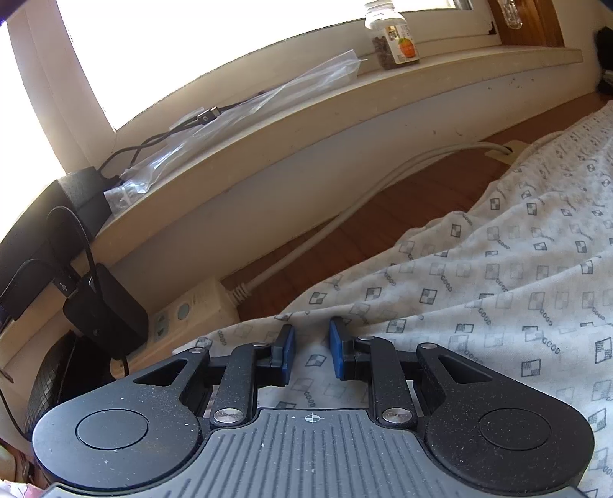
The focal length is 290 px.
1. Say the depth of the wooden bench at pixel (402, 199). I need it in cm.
Its depth is about 25.4 centimetres.
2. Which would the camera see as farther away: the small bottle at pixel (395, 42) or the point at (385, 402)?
The small bottle at pixel (395, 42) is deeper.
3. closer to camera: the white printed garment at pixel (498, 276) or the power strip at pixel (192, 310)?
It's the white printed garment.
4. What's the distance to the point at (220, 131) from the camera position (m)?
I'd say 0.214 metres.
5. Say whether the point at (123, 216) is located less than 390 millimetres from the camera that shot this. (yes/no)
yes
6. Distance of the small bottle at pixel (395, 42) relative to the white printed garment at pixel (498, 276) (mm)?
Roughly 261 millimetres.
